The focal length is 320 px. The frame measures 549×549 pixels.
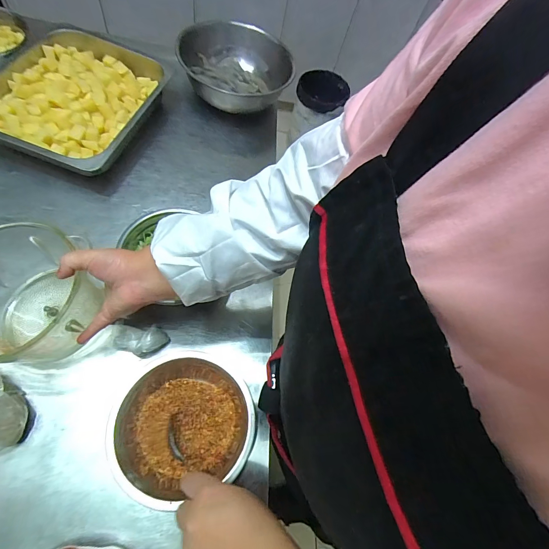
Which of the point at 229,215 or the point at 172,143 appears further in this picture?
the point at 172,143

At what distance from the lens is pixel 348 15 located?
55.19 inches

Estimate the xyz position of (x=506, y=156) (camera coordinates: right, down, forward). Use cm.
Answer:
(10.0, -5.1, 13.6)

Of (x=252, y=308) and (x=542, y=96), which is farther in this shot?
(x=252, y=308)

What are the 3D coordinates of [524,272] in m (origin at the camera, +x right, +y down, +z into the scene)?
(0.105, -0.001, 0.133)

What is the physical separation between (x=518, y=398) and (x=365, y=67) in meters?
1.88

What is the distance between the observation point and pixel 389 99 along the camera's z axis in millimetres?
219

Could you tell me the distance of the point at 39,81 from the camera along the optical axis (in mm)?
579

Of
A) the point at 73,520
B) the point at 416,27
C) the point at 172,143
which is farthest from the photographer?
the point at 416,27

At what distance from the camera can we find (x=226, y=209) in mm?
337

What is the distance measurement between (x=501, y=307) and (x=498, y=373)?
2.8 cm

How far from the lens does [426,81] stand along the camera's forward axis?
0.533ft

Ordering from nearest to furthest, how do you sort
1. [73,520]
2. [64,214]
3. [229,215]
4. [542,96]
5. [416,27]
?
[542,96]
[229,215]
[73,520]
[64,214]
[416,27]

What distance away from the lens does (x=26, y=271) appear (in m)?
0.48

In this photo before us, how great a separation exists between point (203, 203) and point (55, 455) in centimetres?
43.7

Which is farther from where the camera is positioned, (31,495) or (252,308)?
(252,308)

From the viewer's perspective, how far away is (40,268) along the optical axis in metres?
0.48

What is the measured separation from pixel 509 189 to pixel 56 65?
0.79m

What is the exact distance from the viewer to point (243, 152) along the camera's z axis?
689mm

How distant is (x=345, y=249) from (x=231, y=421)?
34.6 centimetres

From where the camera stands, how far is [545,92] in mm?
123

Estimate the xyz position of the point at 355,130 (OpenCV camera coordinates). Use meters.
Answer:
(0.063, -0.112, 0.247)

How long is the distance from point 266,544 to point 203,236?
10.83 inches
